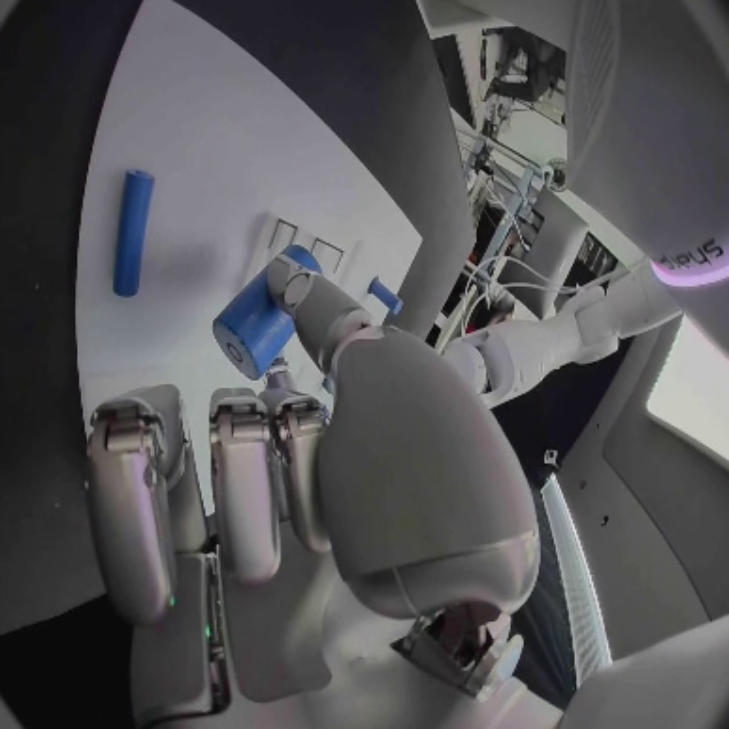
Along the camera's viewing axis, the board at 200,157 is 101 millimetres out.
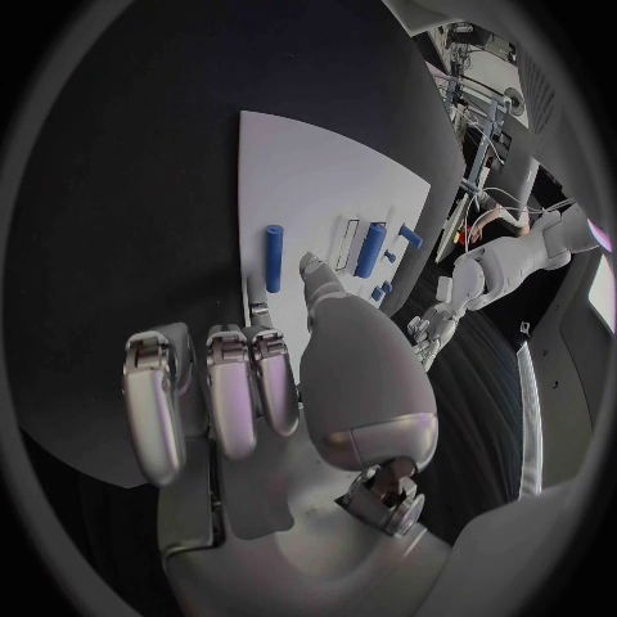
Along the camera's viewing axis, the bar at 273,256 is 136 millimetres out.
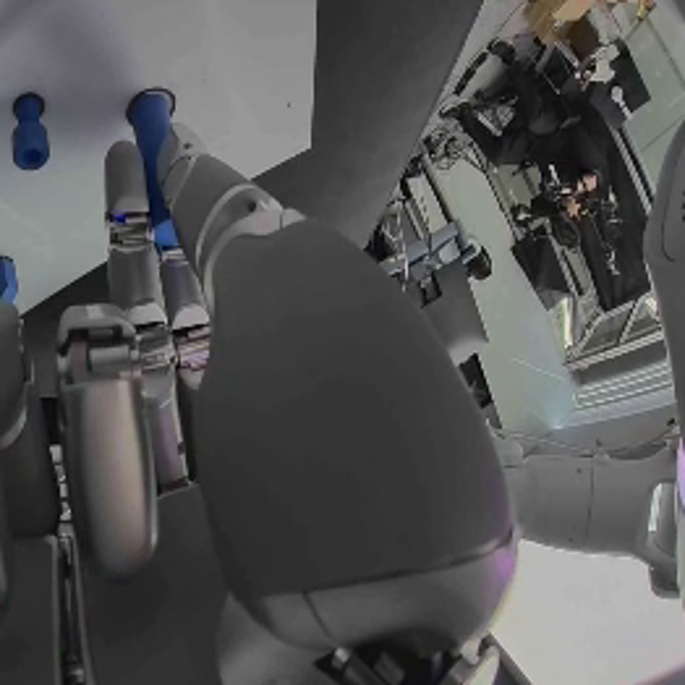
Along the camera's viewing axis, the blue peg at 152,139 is 110 millimetres out.
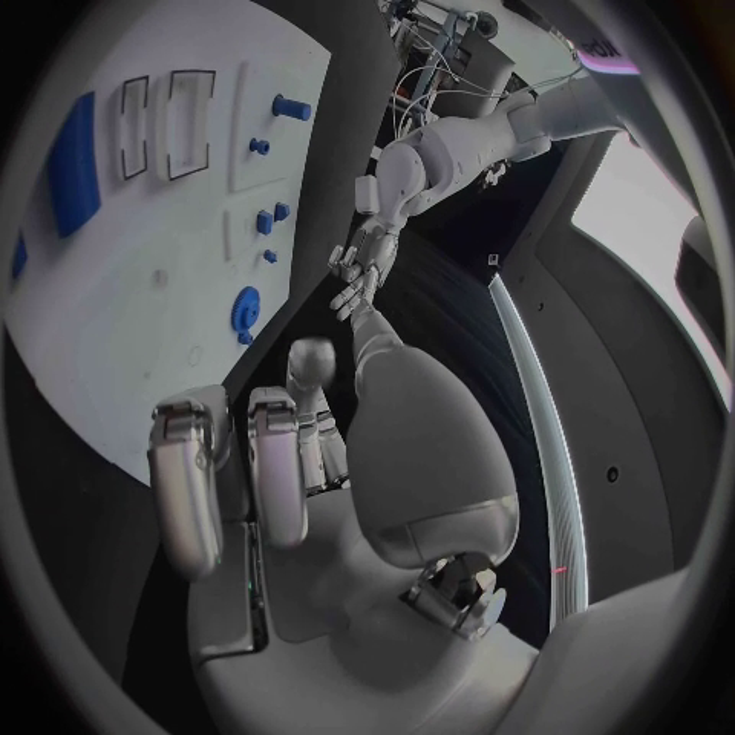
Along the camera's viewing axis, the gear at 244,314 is 291 millimetres out.
